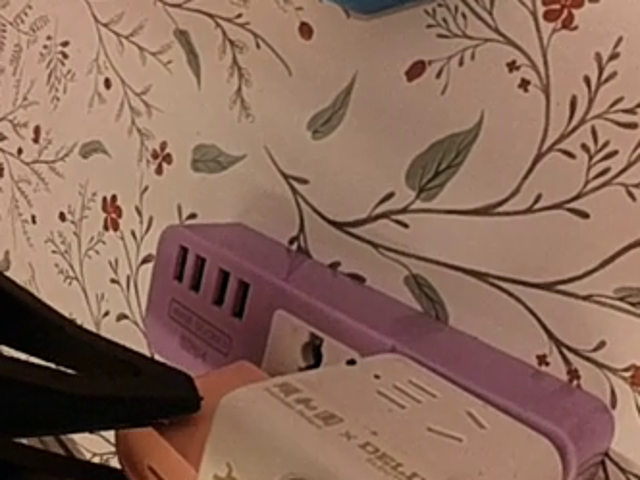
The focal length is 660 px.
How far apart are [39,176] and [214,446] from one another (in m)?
0.283

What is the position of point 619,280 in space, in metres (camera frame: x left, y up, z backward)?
(-0.077, -0.010, -0.157)

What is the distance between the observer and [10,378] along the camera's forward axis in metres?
0.119

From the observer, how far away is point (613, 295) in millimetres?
158

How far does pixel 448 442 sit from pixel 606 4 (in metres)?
0.120

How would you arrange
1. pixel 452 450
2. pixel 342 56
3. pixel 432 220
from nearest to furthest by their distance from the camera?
pixel 452 450
pixel 432 220
pixel 342 56

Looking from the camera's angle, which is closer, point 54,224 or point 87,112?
point 87,112

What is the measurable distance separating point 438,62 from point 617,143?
60 mm

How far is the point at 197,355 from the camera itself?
216mm

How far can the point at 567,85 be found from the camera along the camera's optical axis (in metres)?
0.166

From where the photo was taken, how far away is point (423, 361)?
162mm

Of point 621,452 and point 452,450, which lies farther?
point 621,452

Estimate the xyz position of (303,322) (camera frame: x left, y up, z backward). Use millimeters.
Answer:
(5, -24, -186)

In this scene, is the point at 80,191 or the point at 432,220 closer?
the point at 432,220

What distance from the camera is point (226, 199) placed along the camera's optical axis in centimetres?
25.1

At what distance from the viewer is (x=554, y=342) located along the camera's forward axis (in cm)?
16.9

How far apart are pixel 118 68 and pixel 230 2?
8.1 cm

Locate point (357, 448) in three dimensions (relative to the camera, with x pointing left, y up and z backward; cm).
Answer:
(-0.6, -3.6, -11.1)

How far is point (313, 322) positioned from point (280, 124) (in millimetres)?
82

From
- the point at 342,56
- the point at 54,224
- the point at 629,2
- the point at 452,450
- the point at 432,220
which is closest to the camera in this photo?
the point at 452,450

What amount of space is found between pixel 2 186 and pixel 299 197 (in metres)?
0.257

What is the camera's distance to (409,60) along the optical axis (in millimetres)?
198

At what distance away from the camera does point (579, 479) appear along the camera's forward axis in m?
0.146
